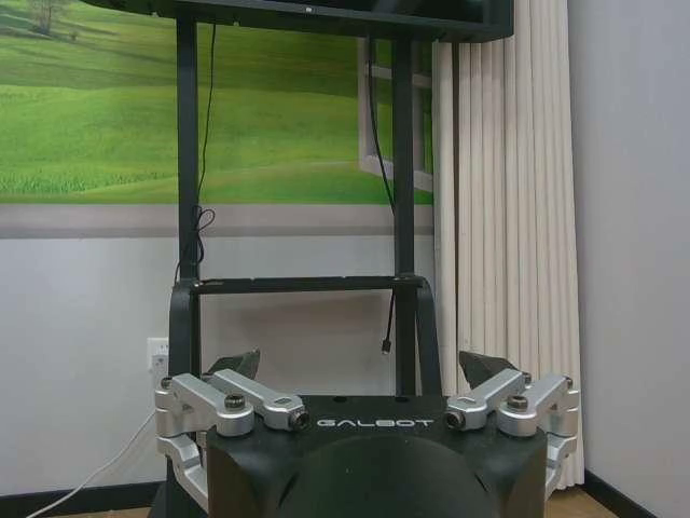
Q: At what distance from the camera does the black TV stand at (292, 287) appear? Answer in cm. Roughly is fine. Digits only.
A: 82
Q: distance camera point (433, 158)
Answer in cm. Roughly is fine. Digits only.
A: 111
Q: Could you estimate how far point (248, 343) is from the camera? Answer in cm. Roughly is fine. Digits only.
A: 110
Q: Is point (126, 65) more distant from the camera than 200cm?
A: No.
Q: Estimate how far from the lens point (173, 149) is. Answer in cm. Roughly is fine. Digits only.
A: 106
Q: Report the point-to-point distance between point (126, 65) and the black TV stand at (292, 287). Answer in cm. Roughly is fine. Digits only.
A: 73
